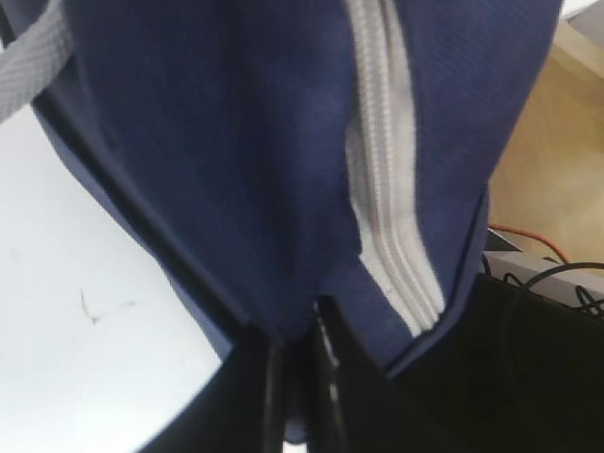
Taking depth into account, what's the distance between point (129, 239) and point (577, 350)? Answer: 55.4 cm
How far away from the viewer does point (38, 405) sit? Answer: 29.0 cm
Camera-to-point (194, 328) range? Answer: 30.9 cm
From this vantage point, how far off is point (160, 380)? Answer: 30.3 cm
